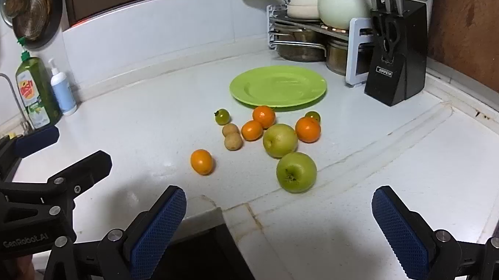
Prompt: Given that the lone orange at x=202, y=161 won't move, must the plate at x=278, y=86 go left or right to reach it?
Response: left

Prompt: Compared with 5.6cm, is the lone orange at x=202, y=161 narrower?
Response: yes

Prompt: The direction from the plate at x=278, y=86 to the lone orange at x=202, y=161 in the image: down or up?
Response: down

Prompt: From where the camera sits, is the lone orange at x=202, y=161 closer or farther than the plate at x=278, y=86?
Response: closer

